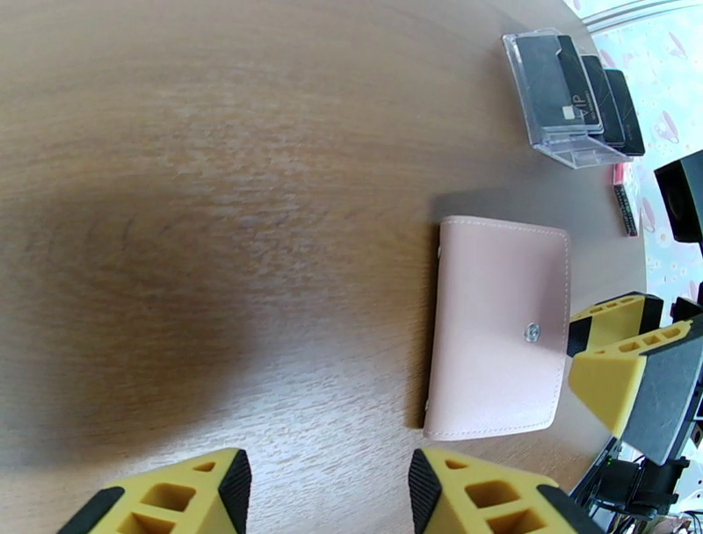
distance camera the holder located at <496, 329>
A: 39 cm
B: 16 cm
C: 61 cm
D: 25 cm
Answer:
B
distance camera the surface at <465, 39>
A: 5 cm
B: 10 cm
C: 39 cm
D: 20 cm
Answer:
D
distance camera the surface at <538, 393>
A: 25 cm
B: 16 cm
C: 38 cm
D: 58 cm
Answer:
B
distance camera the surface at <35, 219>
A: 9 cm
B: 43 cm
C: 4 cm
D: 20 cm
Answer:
A
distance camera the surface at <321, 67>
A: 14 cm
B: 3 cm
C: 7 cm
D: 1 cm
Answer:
A
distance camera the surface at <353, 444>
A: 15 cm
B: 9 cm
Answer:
A
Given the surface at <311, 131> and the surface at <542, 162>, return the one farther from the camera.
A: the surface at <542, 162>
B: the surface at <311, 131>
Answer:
A
